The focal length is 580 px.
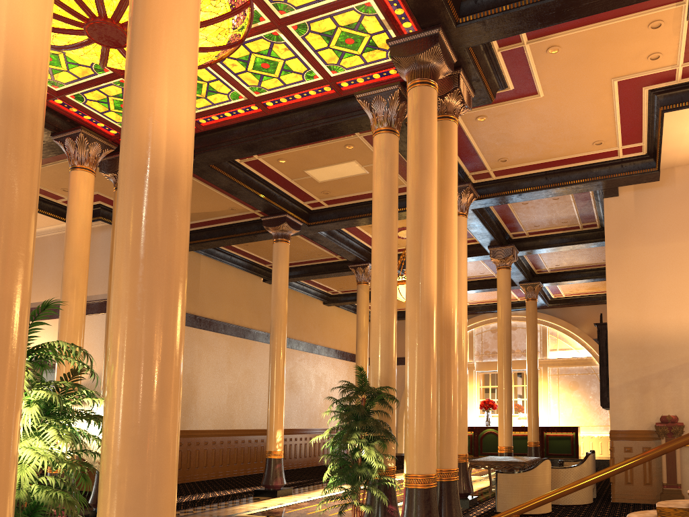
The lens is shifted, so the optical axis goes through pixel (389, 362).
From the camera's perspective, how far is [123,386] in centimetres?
272

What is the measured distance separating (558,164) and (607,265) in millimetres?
2206

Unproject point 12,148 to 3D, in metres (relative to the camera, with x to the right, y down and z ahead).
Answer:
(-1.39, -0.78, 2.13)

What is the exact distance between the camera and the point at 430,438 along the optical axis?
633 cm

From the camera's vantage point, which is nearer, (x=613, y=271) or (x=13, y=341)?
(x=13, y=341)

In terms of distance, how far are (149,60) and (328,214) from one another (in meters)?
10.2

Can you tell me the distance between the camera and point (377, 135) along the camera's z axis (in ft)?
25.7

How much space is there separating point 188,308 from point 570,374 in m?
14.1

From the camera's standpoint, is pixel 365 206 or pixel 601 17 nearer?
pixel 601 17

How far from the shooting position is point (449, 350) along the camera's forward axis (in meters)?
7.18

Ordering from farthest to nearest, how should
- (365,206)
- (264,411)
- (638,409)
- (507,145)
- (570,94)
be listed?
(264,411)
(365,206)
(638,409)
(507,145)
(570,94)

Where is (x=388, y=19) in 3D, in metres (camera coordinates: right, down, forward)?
(-0.08, -3.98, 6.79)

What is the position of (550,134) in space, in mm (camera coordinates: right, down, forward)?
(2580, -3759, 9658)

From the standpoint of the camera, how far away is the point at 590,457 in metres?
10.8

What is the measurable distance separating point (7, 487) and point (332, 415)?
65.8 ft

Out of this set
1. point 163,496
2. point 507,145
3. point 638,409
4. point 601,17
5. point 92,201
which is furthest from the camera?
point 638,409

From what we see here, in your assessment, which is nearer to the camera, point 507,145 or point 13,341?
point 13,341

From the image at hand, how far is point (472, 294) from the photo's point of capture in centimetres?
2146

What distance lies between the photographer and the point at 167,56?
291 cm

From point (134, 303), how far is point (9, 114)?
0.91 m

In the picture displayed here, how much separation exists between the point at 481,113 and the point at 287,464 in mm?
13309

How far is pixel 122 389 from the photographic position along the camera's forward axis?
2717 mm

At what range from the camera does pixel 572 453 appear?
1915cm
